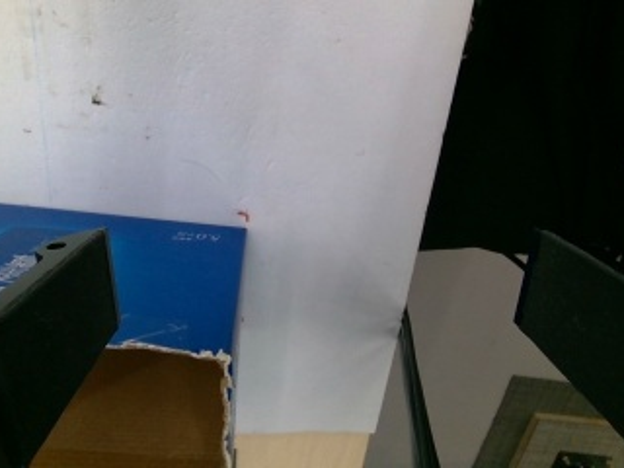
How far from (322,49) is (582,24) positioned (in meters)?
0.221

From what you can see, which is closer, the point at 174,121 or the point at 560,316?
the point at 560,316

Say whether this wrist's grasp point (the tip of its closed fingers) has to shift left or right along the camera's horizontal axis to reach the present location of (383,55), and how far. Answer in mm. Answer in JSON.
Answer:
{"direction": "right", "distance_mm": 48}

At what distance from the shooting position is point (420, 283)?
1021 millimetres

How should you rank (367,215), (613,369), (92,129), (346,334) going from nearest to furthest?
(613,369) → (92,129) → (367,215) → (346,334)

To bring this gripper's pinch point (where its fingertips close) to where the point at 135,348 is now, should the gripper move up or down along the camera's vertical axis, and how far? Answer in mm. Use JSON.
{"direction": "down", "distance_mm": 45}

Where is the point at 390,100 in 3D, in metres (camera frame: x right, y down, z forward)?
(0.057, -0.097, 0.312)

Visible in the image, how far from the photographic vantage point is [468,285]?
1.039 m

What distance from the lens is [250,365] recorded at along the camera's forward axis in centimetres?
37.7

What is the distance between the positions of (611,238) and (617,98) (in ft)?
0.442

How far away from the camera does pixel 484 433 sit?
4.050 ft

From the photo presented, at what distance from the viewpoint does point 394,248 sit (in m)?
0.354

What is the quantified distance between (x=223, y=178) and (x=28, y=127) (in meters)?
0.144

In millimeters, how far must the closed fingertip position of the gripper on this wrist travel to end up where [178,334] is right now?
109

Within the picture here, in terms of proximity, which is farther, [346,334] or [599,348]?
[346,334]

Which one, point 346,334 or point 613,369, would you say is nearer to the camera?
point 613,369

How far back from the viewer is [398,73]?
0.307 meters

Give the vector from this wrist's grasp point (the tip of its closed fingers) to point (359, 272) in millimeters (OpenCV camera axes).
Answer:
(38, 25, 245)

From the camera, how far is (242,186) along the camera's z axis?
0.321 m

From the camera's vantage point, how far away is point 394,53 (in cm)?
30.2

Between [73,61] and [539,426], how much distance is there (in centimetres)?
142.7

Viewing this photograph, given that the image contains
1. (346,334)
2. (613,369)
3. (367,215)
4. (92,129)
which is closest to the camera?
(613,369)

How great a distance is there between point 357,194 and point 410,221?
5.0 centimetres

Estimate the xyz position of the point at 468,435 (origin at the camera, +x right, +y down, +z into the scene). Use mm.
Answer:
(441, 571, 1229)

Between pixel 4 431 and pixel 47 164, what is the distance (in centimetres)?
29.4

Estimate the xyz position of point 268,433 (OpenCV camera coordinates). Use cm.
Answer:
(-4.3, 19.5, 40.8)

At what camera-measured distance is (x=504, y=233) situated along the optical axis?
44.1 cm
